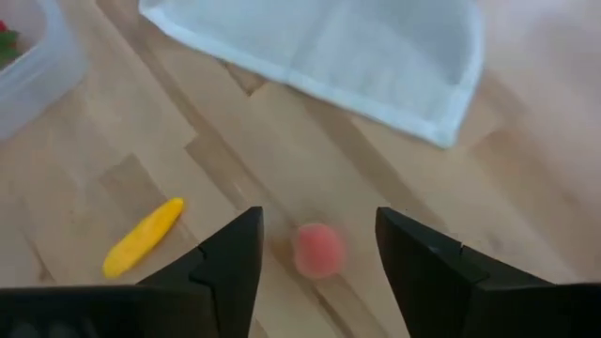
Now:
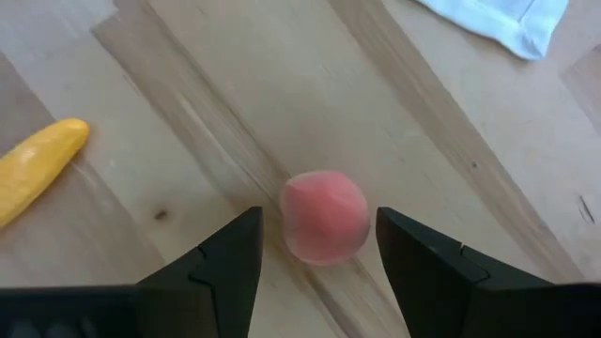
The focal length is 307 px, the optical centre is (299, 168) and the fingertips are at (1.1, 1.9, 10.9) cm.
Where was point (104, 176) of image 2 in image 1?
[191, 229]
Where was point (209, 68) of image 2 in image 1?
[249, 163]
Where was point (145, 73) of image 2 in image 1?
[214, 169]
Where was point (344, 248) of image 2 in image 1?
[332, 269]
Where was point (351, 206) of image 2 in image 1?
[334, 244]
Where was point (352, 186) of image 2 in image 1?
[334, 234]
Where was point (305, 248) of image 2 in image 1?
[307, 268]
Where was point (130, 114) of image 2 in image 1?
[206, 192]
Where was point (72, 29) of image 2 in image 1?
[175, 147]
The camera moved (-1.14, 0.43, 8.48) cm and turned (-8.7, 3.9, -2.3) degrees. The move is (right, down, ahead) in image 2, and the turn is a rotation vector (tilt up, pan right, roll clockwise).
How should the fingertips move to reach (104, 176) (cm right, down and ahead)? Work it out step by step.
Match in image 1: (191, 229)
Lens distortion: small
With the camera's turn undone = (191, 229) rotated by (8.7, -3.9, 2.3) degrees = (168, 178)
Parallax in x = 168 - 104 = 64 px
Pixels from centre = 168 - 299 = -131 px
Depth = (focal length * move right - pixels from centre * move ahead) / parallax = (307 * (-1.14) - (-131) * 8.48) / 64 = (-349.98 - (-1110.88)) / 64 = 760.9 / 64 = 11.9 cm
Right of the camera = (x - centre x) * depth / focal length = (104 - 299) * 11.9 / 307 = -7.6 cm
Down from the camera = (y - centre y) * depth / focal length = (176 - 168) * 11.9 / 307 = 0.3 cm
From the fingertips = (right, down, depth) - fingertips = (-7.6, 0.3, 11.9) - (1.1, 1.9, 10.9) = (-8.7, -1.6, 1.0) cm
Between the fingers? no
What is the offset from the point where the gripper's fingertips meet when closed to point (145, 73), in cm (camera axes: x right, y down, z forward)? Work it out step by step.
Match in image 1: (214, 169)
Lens distortion: small
With the camera's turn undone = (214, 169) rotated by (8.7, -3.9, 2.3) degrees = (191, 118)
Parallax in x = 191 - 145 = 46 px
Pixels from centre = 191 - 299 = -108 px
Depth = (focal length * move right - pixels from centre * move ahead) / parallax = (307 * (-1.14) - (-108) * 8.48) / 46 = (-349.98 - (-915.84)) / 46 = 565.86 / 46 = 12.3 cm
Right of the camera = (x - centre x) * depth / focal length = (145 - 299) * 12.3 / 307 = -6.2 cm
Down from the camera = (y - centre y) * depth / focal length = (73 - 168) * 12.3 / 307 = -3.8 cm
From the fingertips = (right, down, depth) - fingertips = (-6.2, -3.8, 12.3) - (1.1, 1.9, 10.9) = (-7.3, -5.7, 1.4) cm
Between the fingers? no
